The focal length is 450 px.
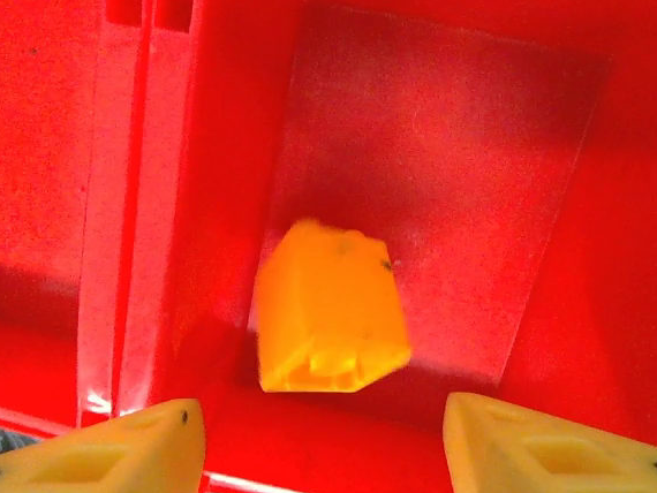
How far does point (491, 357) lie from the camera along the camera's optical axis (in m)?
0.17

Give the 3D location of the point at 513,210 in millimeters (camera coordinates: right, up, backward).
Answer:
(63, 12, -153)

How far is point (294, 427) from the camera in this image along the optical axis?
165 mm

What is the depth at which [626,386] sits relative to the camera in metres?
0.10

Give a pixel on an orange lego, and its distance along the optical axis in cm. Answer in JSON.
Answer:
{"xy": [330, 311], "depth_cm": 11.6}

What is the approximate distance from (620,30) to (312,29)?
8.8cm

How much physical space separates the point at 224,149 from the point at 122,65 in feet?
0.10

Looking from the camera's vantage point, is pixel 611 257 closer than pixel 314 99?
Yes

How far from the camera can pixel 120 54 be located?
7.9 centimetres

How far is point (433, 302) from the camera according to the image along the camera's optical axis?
164 millimetres

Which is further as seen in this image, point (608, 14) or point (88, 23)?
point (88, 23)

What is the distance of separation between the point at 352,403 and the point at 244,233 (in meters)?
0.09

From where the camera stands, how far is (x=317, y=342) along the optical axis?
4.32 inches

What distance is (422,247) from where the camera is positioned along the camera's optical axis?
160mm

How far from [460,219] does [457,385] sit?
0.06 metres

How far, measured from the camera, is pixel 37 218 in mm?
172

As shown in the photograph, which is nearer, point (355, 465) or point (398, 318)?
point (398, 318)

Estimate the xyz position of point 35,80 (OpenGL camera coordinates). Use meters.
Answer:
(-0.106, 0.060, -0.159)
